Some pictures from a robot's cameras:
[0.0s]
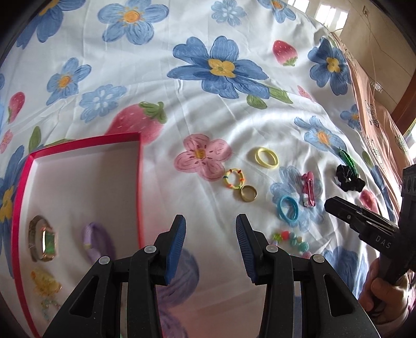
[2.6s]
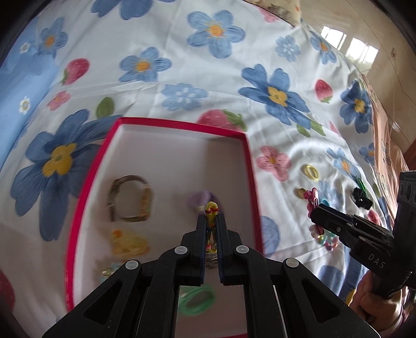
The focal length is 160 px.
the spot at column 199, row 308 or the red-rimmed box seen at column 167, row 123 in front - The spot at column 199, row 308.
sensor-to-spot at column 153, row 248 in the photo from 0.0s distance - 7.5 cm.
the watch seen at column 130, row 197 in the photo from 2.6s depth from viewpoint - 18.4 cm.
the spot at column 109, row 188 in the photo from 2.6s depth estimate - 18.1 cm.
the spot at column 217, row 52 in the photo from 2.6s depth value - 36.3 cm.
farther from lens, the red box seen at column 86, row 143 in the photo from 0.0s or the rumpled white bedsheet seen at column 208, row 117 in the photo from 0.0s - The rumpled white bedsheet.
